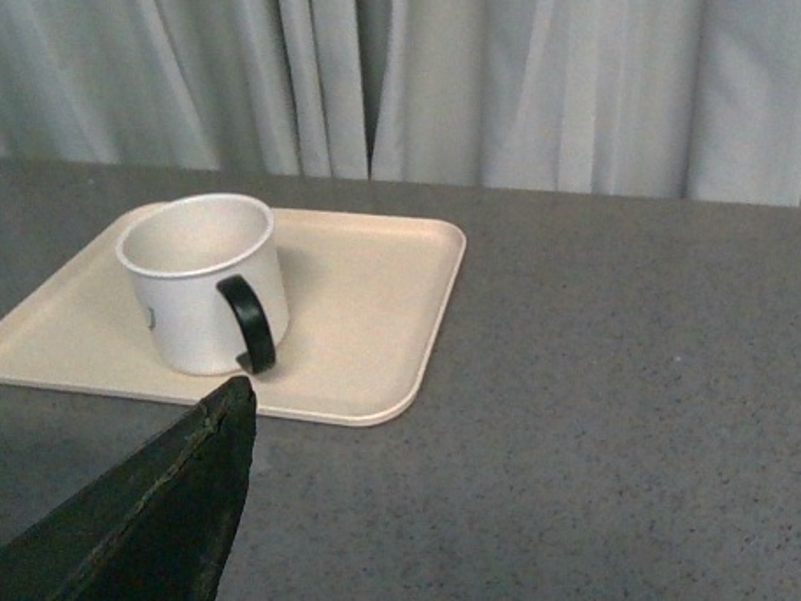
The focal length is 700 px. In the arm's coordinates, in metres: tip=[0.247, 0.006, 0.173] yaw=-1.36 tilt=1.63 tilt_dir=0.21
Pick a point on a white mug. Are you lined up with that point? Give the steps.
White mug: pixel (235, 328)
Where the gripper would land if lowered straight down: below the image
Error right in the image ≈ -0.164 m
Error up in the image ≈ 0.267 m
Image right, in the arm's axes = (cos(yaw), sin(yaw)) = (cos(-1.36), sin(-1.36)) = (0.209, -0.978)
Image up, in the arm's axes = (-sin(yaw), cos(yaw)) = (0.978, 0.209)
Move = error right × image right + error up × image up = -0.164 × (0.209, -0.978) + 0.267 × (0.978, 0.209) = (0.227, 0.216) m
Goal = tip + move = (0.247, 0.006) + (0.227, 0.216) = (0.474, 0.222) m
Length of the move = √(0.227² + 0.216²) = 0.313 m
Lined up (within 0.02 m)? 0.313 ≥ 0.02, so no
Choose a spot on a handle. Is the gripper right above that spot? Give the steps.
Handle: pixel (260, 358)
Where the gripper would land if lowered straight down: below the image
Error right in the image ≈ -0.146 m
Error up in the image ≈ 0.253 m
Image right, in the arm's axes = (cos(yaw), sin(yaw)) = (cos(-1.36), sin(-1.36)) = (0.209, -0.978)
Image up, in the arm's axes = (-sin(yaw), cos(yaw)) = (0.978, 0.209)
Move = error right × image right + error up × image up = -0.146 × (0.209, -0.978) + 0.253 × (0.978, 0.209) = (0.217, 0.196) m
Goal = tip + move = (0.247, 0.006) + (0.217, 0.196) = (0.464, 0.202) m
Length of the move = √(0.217² + 0.196²) = 0.292 m
Lined up (within 0.02 m)? 0.292 ≥ 0.02, so no
